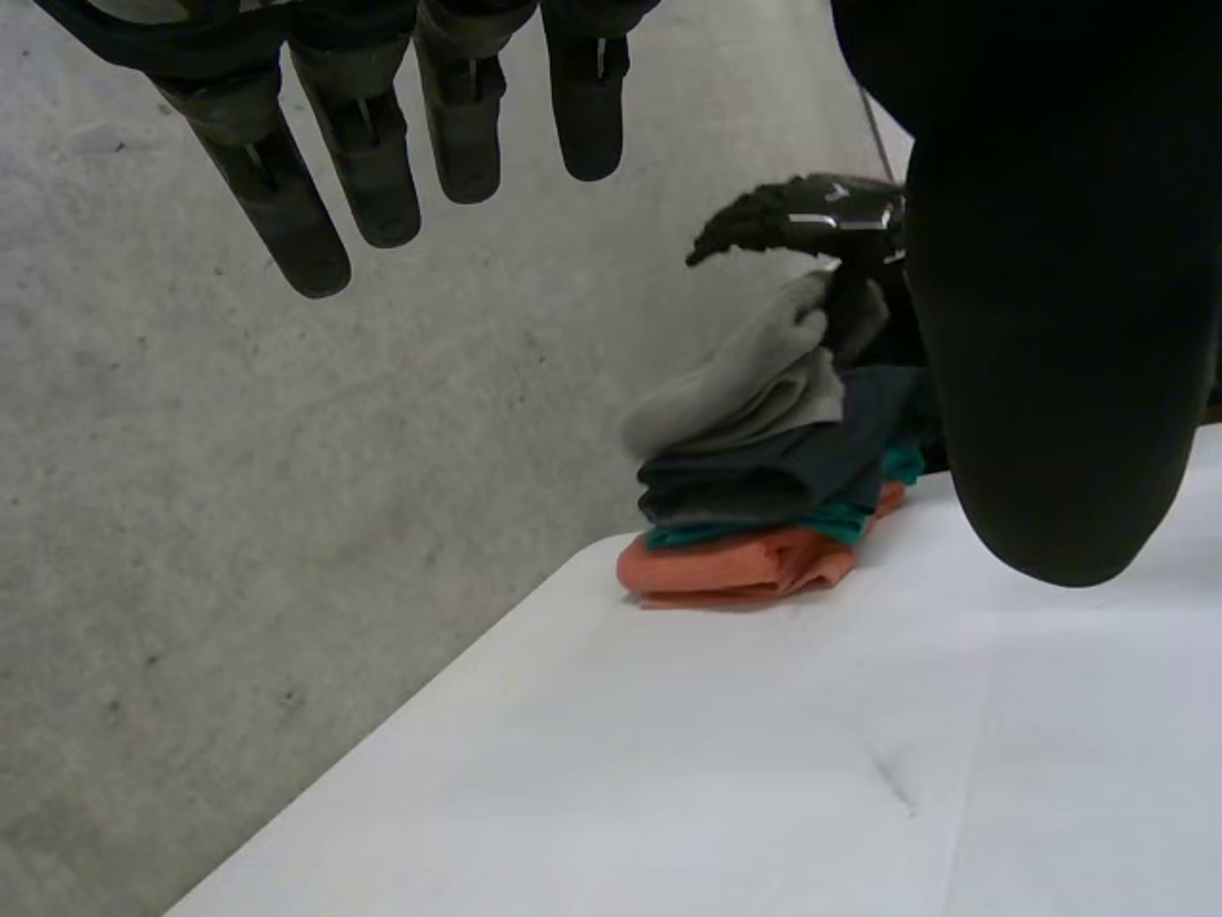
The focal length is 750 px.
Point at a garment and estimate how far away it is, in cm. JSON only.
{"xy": [770, 482], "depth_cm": 58.2}
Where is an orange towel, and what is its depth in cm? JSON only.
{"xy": [757, 568], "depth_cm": 57.8}
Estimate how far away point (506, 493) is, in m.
0.907
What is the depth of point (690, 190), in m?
1.413
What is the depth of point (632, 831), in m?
0.418
